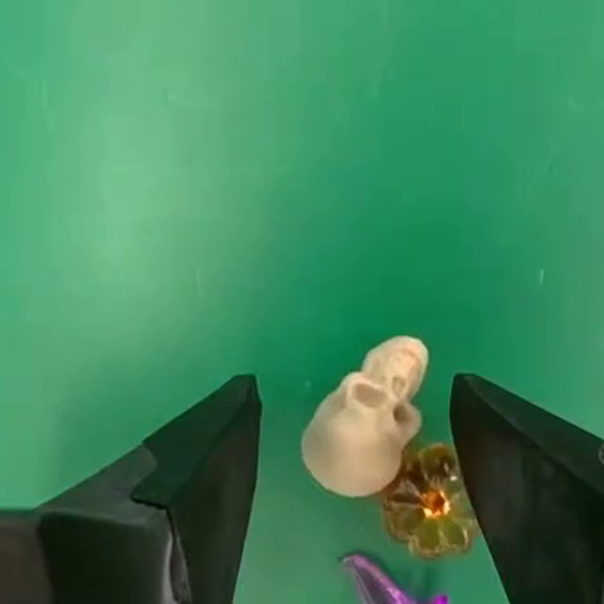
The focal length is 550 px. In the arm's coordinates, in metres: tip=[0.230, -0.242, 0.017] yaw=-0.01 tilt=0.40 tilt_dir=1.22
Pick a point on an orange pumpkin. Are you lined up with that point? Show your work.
Orange pumpkin: at (430, 507)
Going straight down, the gripper lands at: (355, 401)
Gap right in the picture ≈ 0.017 m
Gap up in the picture ≈ -0.024 m
Picture right, in the arm's axes = (cos(yaw), sin(yaw)) = (cos(-0.01), sin(-0.01)) = (1.000, -0.010)
Picture up, in the arm's axes = (-sin(yaw), cos(yaw)) = (0.010, 1.000)
Move = gap right · picture right + gap up · picture up = 0.017 · (1.000, -0.010) + (-0.024) · (0.010, 1.000) = (0.017, -0.024) m
New position = tip + move = (0.230, -0.242) + (0.017, -0.024) = (0.247, -0.266) m
Distance to move = √(0.017² + (-0.024)²) = 0.029 m
Lined up (within 0.02 m)? 0.029 ≥ 0.02, so no
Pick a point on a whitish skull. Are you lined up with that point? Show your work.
Whitish skull: at (361, 432)
Going straight down, the gripper lands at: (355, 401)
Gap right in the picture ≈ 0.000 m
Gap up in the picture ≈ -0.005 m
Picture right, in the arm's axes = (cos(yaw), sin(yaw)) = (cos(-0.01), sin(-0.01)) = (1.000, -0.010)
Picture up, in the arm's axes = (-sin(yaw), cos(yaw)) = (0.010, 1.000)
Move = gap right · picture right + gap up · picture up = 0.000 · (1.000, -0.010) + (-0.005) · (0.010, 1.000) = (0.000, -0.005) m
New position = tip + move = (0.230, -0.242) + (0.000, -0.005) = (0.230, -0.247) m
Distance to move = √(0.000² + (-0.005)²) = 0.005 m
Lined up (within 0.02 m)? 0.005 < 0.02, so yes
